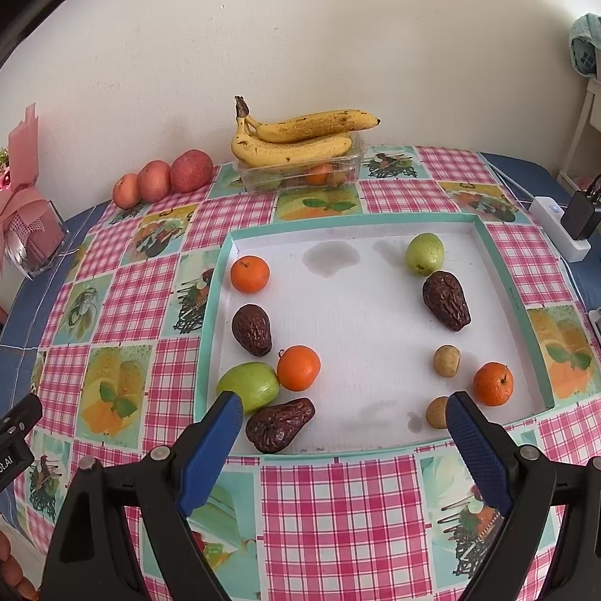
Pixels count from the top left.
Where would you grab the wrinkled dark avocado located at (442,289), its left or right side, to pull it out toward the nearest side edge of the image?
Right.
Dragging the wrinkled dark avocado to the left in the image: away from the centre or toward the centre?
Toward the centre.
